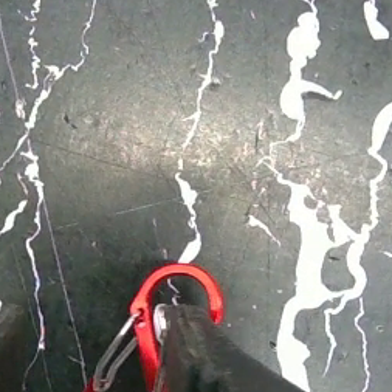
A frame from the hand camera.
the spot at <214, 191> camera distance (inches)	7
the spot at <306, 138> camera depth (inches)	7
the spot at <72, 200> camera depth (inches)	7
